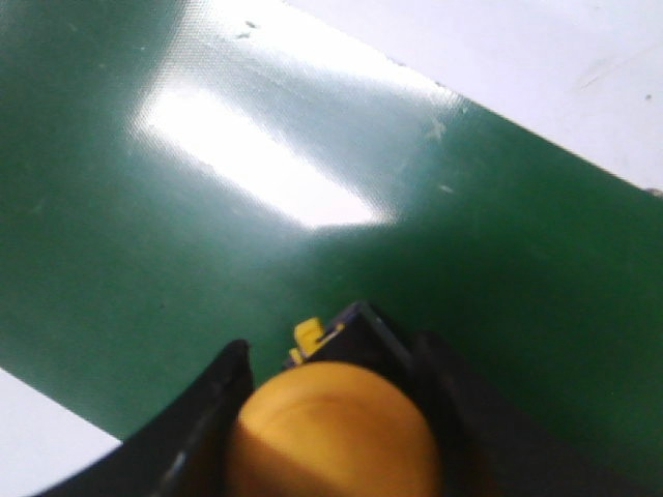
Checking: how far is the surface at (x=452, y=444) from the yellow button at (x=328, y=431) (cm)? around 2 centimeters
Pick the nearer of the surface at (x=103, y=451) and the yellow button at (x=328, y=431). the yellow button at (x=328, y=431)
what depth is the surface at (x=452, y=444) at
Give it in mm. around 72 millimeters
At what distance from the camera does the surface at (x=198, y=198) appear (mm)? around 167 millimeters
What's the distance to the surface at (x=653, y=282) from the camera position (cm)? around 16 centimeters
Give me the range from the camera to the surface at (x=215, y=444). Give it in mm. around 73 millimeters
